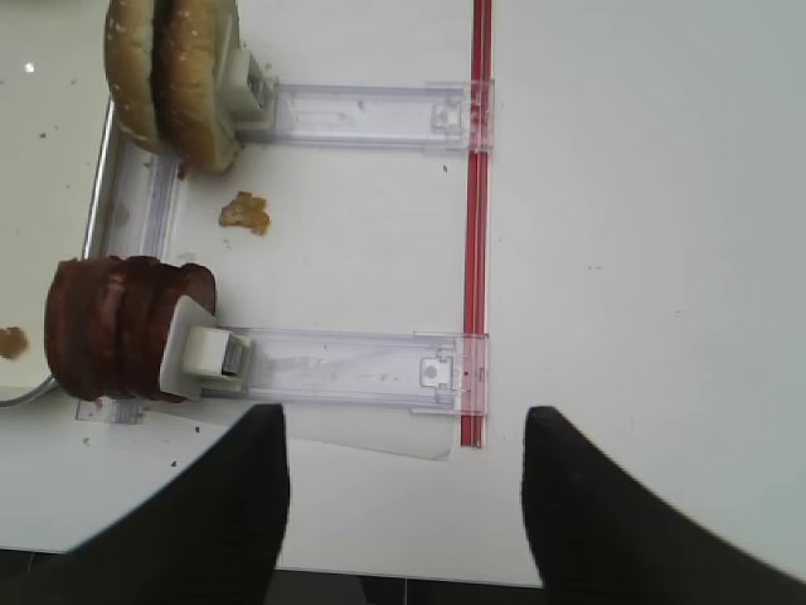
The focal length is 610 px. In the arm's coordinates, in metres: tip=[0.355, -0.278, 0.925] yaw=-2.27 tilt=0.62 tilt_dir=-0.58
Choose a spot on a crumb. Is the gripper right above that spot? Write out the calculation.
Crumb: at (244, 211)
Spot straight below the gripper: (434, 442)
Error right in the picture ≈ -0.097 m
Error up in the picture ≈ 0.115 m
Picture right, in the arm's axes = (cos(yaw), sin(yaw)) = (cos(-2.27), sin(-2.27)) = (-0.644, -0.765)
Picture up, in the arm's axes = (-sin(yaw), cos(yaw)) = (0.765, -0.644)
Move = error right × picture right + error up × picture up = -0.097 × (-0.644, -0.765) + 0.115 × (0.765, -0.644) = (0.150, 0.000) m
New position = tip + move = (0.355, -0.278) + (0.150, 0.000) = (0.505, -0.278) m
Length of the move = √(0.150² + 0.000²) = 0.150 m
Lined up (within 0.02 m)? 0.150 ≥ 0.02, so no
